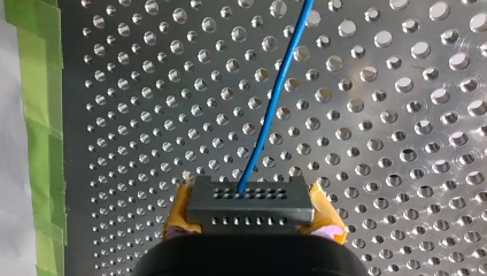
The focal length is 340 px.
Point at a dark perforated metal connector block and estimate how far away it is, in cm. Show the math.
Pixel: (269, 209)
Endpoints: (188, 204), (311, 204)
Apparent size = 311 - 188 = 123 px
Real size ≈ 4.1 cm
Distance from the camera = focal length × real size / apparent size = 340 × 4.1 / 123 = 11.3 cm
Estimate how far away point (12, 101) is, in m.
0.307
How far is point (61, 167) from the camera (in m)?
0.325
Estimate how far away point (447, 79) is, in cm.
18.6
